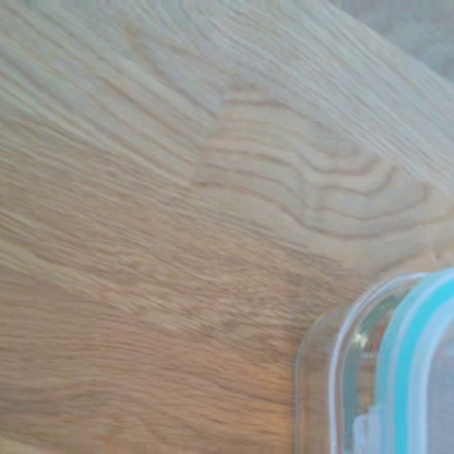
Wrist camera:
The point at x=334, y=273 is zero centimetres above the table.
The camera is twenty centimetres above the table.
